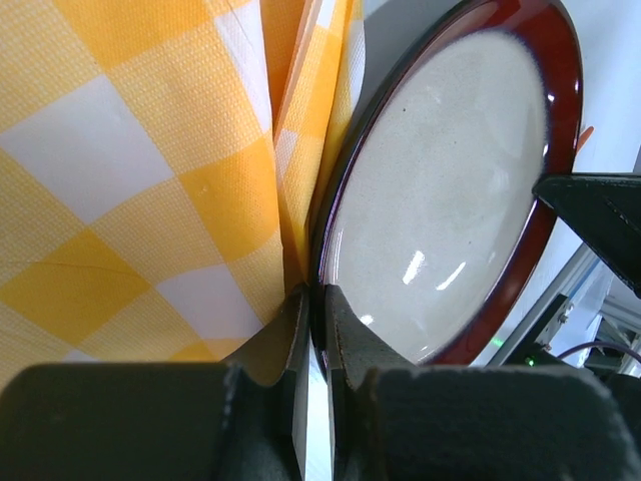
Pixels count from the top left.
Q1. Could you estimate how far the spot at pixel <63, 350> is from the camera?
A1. 10.5 centimetres.

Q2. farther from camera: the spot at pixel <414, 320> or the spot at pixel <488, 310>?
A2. The spot at pixel <488, 310>.

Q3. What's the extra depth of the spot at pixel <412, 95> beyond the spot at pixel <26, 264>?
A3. 5.5 centimetres.

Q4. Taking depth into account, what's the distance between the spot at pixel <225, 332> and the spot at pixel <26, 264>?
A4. 6.3 centimetres.

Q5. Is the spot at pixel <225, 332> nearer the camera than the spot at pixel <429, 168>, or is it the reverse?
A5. The spot at pixel <225, 332>.

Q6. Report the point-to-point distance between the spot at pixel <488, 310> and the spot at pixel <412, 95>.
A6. 17.1 centimetres.

